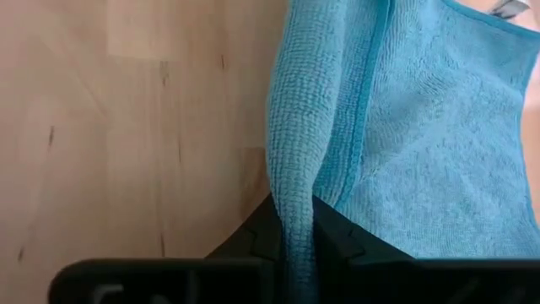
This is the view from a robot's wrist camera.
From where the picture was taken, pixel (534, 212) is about 192 mm away.
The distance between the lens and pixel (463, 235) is 157 mm.
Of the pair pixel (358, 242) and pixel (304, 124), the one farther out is pixel (304, 124).
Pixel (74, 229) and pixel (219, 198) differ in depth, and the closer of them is pixel (74, 229).
